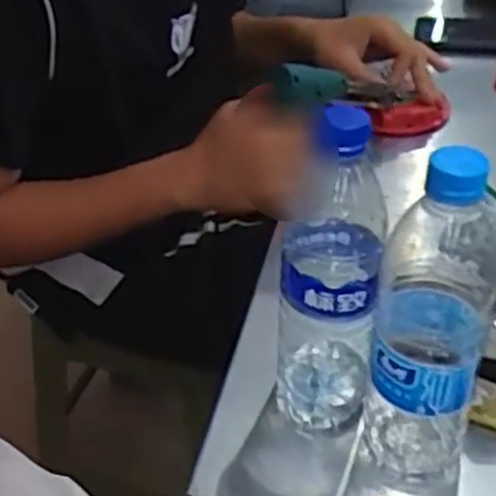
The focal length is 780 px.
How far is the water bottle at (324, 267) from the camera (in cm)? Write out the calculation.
Edge pixels: (352, 104), (307, 431)
True size: about 21.3 cm
Apparent size = sqrt((352 - 307)^2 + (431 - 104)^2) = 330 px
Distance = focal length * true size / apparent size = 780 * 21.3 / 330 = 50.3 cm
